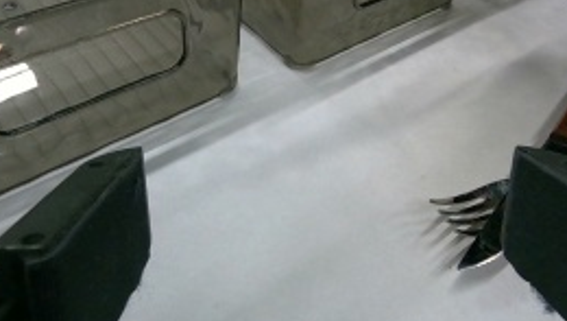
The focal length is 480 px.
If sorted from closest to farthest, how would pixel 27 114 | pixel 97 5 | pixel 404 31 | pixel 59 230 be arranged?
1. pixel 59 230
2. pixel 97 5
3. pixel 27 114
4. pixel 404 31

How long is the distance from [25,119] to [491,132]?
0.234 m

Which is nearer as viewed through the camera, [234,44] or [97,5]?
[97,5]

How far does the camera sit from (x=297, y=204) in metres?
0.211

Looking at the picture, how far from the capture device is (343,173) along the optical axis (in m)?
0.225

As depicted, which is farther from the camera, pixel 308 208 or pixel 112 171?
pixel 308 208

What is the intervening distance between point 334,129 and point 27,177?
0.467 feet

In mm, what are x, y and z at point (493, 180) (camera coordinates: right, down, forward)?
(104, 10, 232)

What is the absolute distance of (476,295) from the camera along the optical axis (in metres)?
0.191

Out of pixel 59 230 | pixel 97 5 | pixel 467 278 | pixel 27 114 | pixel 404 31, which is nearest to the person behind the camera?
pixel 59 230

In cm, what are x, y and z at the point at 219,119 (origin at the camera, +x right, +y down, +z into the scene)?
(-3.2, -2.1, 23.9)

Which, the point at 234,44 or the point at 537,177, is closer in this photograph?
the point at 537,177

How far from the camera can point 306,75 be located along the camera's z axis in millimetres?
268

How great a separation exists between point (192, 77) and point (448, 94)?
0.477 ft

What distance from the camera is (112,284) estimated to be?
82mm

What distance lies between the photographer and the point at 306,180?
22.0 cm

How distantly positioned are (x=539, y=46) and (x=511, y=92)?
0.063m

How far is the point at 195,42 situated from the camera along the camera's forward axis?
209mm

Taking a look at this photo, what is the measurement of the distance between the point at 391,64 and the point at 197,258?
167mm

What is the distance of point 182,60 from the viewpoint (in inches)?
8.35

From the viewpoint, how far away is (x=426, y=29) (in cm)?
31.0

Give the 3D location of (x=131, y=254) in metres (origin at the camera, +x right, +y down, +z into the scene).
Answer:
(-0.028, 0.018, 0.090)

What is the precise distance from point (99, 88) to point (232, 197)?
0.293ft
